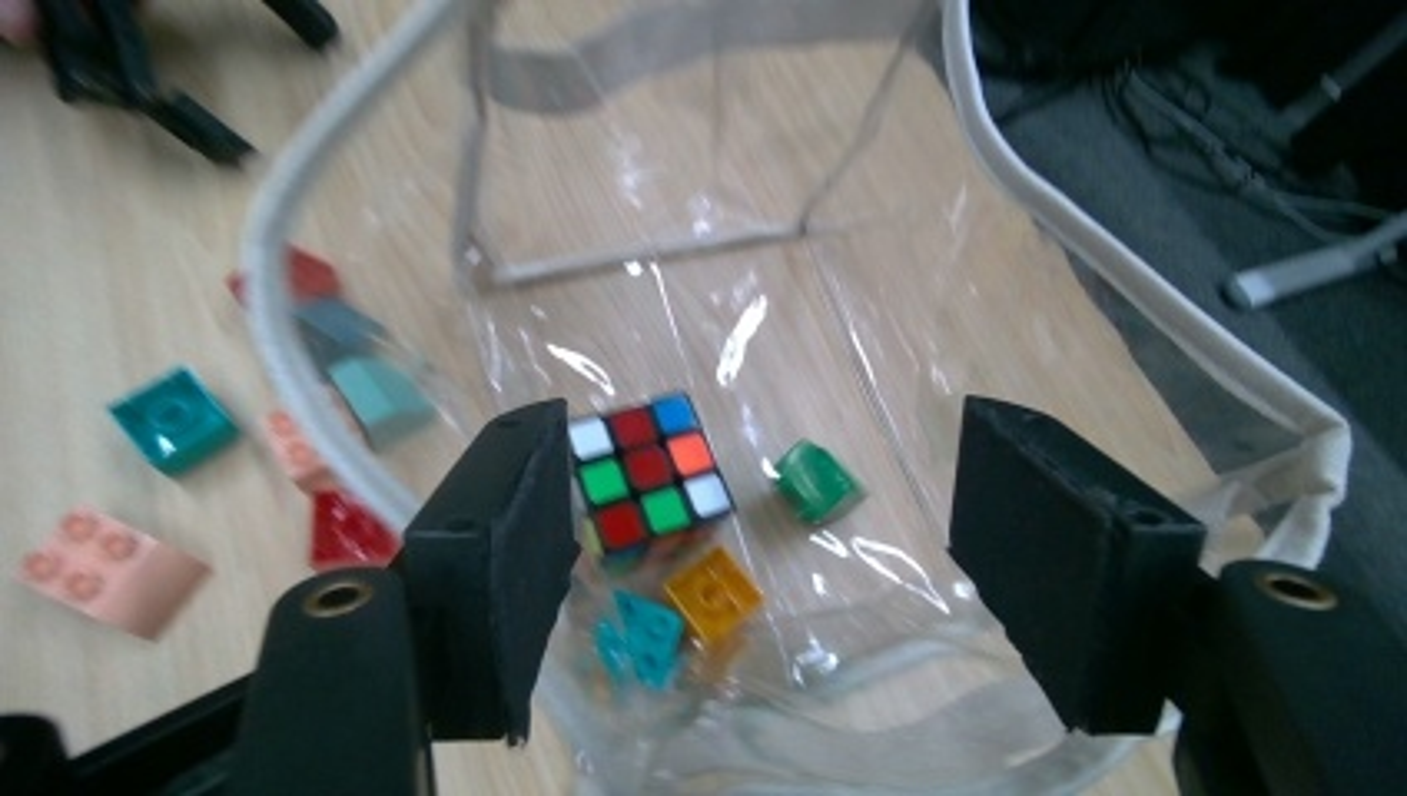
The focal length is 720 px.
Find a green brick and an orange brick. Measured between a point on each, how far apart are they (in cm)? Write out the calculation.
Green brick: pixel (817, 482), depth ~ 32.6 cm
Orange brick: pixel (715, 592), depth ~ 30.7 cm
Offset across the image ~ 6.4 cm
Depth offset = 32.6 - 30.7 = 1.9 cm
Total distance = sqrt(offset across the image**2 + depth offset**2) = sqrt(6.4**2 + 1.9**2) = 6.7 cm
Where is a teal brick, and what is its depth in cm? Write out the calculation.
Pixel: (642, 638)
Opposite edges: (594, 630), (679, 647)
Size in the image = sqrt((679 - 594)**2 + (647 - 630)**2) = 87 px
Real size ~ 3.5 cm
Distance from the camera = focal length * real size / size in the image = 720 * 3.5 / 87 = 29.0 cm
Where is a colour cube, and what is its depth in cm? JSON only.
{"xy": [648, 475], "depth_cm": 28.5}
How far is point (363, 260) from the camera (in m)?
0.362
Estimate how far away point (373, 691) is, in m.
0.053
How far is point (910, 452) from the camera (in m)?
0.383
